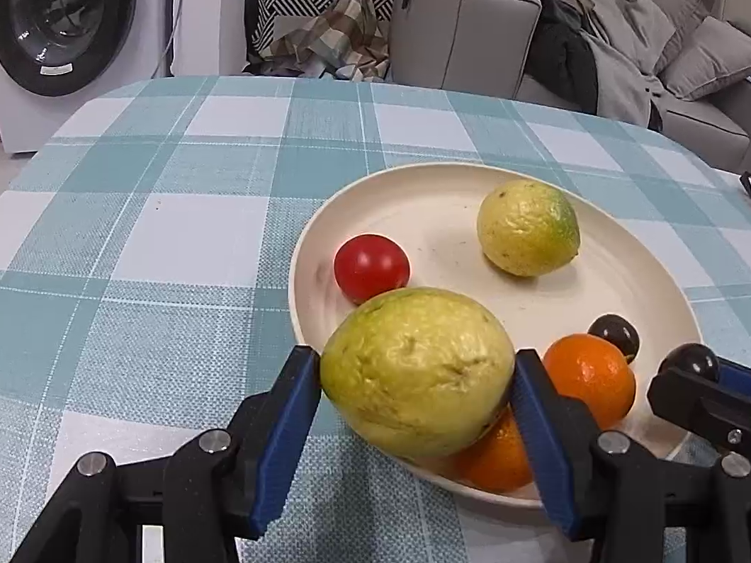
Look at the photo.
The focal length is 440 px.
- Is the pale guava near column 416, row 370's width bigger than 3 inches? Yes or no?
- No
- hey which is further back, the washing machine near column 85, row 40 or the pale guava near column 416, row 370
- The washing machine
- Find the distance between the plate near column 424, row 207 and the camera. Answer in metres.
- 0.248 metres
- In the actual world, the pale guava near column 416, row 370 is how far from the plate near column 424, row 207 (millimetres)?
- 158 millimetres
